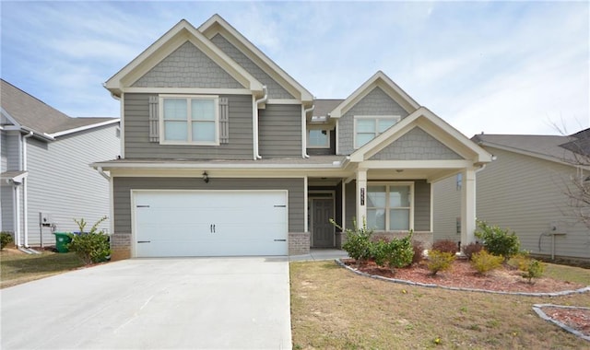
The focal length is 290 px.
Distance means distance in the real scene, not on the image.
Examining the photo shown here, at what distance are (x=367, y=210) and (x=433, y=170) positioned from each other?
2887 millimetres

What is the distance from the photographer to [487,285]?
20.1 ft

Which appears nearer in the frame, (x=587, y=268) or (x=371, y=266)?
(x=371, y=266)

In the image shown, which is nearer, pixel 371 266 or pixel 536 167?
pixel 371 266

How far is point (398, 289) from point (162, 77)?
972 cm

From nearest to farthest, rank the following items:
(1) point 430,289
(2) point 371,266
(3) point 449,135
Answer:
1. (1) point 430,289
2. (2) point 371,266
3. (3) point 449,135

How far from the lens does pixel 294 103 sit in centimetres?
1099

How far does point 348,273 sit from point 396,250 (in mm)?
1241

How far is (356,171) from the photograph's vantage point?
9.17 meters

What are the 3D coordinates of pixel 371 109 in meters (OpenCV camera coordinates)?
(3.21, -2.75, 12.21)

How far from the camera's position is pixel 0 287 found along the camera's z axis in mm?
6363

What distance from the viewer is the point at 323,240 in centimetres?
1243

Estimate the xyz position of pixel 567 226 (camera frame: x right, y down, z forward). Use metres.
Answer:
(11.03, 2.07, 11.86)

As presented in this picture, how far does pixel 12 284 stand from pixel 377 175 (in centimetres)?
1076

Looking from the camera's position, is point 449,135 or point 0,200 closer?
point 449,135

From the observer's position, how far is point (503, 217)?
14633mm

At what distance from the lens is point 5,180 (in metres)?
11.9

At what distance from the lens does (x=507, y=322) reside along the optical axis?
14.0 ft

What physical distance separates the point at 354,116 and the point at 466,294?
811cm

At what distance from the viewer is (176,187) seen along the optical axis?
972 cm

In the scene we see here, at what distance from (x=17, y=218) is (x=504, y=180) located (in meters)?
22.2

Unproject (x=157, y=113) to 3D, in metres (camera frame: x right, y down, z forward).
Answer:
(-4.69, -2.09, 9.98)

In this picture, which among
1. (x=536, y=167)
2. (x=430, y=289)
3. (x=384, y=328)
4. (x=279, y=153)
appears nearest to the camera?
(x=384, y=328)
